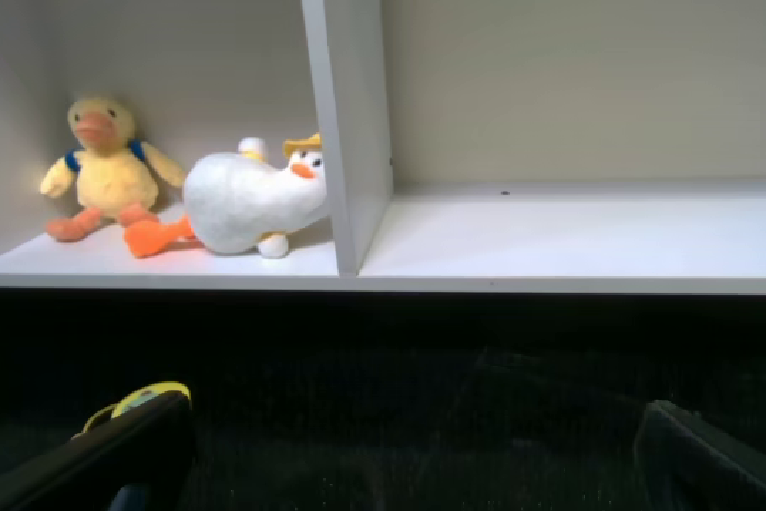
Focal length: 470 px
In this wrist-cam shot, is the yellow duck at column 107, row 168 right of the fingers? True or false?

false

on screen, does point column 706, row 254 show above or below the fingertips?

above

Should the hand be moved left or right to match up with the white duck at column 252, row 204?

left

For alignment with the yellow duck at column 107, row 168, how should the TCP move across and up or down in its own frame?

left by 279 millimeters, down by 48 millimeters

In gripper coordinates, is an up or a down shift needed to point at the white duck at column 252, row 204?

down

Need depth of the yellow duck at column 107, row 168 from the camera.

409 millimeters

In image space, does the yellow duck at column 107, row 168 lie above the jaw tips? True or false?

true

